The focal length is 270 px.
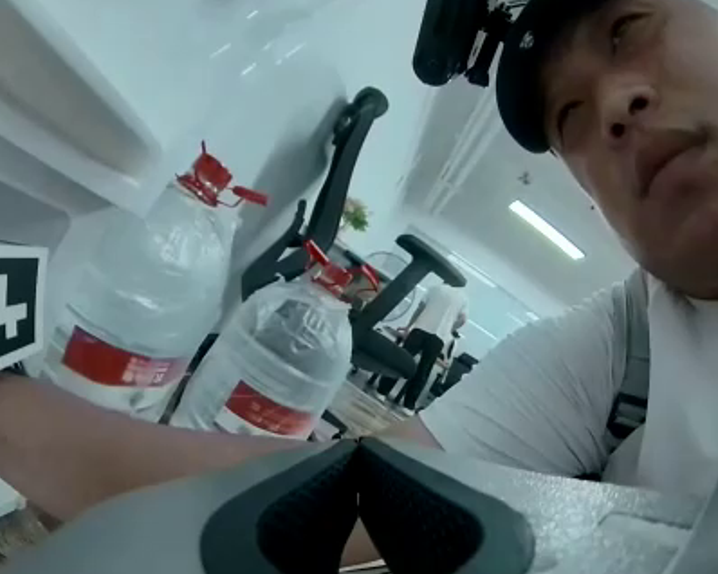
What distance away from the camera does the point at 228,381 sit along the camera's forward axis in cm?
42.7

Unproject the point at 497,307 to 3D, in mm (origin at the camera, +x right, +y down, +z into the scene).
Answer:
(2282, 331, 4215)

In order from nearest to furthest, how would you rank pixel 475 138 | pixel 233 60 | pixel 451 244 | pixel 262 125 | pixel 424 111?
pixel 233 60 → pixel 262 125 → pixel 424 111 → pixel 475 138 → pixel 451 244

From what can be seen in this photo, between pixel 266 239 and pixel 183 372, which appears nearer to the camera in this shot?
pixel 183 372

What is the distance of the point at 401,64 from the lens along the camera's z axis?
1227mm

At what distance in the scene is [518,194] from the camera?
3.474 m

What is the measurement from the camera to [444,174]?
12.189 feet

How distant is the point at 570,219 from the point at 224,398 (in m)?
4.456

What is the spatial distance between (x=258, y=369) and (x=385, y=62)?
1.371m

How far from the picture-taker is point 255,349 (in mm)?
436

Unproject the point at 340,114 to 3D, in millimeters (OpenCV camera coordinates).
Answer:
(-77, -700, 1008)

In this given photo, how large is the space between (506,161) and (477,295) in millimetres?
2089

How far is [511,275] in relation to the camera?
13.927 ft

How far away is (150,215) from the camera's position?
275 millimetres

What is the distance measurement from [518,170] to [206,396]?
4087 mm

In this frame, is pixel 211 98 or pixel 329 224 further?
pixel 329 224

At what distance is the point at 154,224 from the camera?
27.7 centimetres

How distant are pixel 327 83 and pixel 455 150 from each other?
3.033 m

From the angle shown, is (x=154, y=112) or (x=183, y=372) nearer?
(x=154, y=112)

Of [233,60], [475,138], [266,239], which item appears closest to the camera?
[233,60]

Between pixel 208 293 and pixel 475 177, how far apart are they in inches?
164.21

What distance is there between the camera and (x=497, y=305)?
4220 mm

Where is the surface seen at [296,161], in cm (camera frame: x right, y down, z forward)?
(-22.7, -46.1, 94.4)
